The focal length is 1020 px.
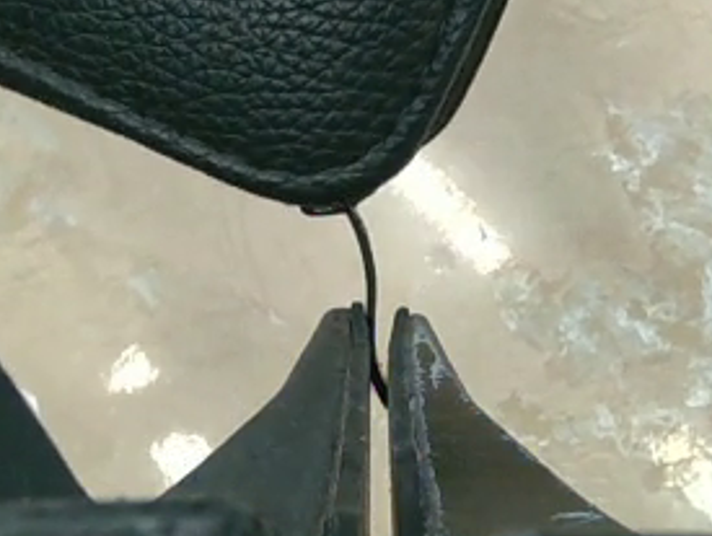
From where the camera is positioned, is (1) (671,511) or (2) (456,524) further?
(1) (671,511)

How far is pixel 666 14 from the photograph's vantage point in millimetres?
430

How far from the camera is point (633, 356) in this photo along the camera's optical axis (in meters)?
0.391

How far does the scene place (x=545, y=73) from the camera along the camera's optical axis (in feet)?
1.427

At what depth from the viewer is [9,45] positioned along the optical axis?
119 mm

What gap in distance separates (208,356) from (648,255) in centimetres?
18.5

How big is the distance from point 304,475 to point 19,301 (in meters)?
0.400

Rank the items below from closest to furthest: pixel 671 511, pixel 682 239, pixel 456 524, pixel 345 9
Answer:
1. pixel 456 524
2. pixel 345 9
3. pixel 671 511
4. pixel 682 239

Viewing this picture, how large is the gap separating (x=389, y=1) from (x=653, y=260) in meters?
0.310

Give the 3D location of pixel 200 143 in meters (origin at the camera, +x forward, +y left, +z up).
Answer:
(0.120, 0.018, 0.015)

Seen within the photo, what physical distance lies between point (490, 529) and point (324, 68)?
2.34 inches

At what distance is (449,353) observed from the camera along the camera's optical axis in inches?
16.05

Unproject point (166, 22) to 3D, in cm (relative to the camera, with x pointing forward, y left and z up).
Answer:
(11.5, 2.1, 2.8)

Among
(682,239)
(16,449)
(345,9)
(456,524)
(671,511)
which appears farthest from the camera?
(16,449)

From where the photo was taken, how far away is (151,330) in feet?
1.445

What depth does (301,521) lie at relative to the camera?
7.6cm

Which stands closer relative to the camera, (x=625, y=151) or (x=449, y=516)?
(x=449, y=516)

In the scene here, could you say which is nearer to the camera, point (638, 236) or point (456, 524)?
point (456, 524)

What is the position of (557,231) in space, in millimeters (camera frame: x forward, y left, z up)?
(412, -82, 15)

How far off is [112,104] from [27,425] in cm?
34.9

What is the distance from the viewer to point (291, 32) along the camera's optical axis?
4.49 inches

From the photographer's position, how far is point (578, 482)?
38.1 cm
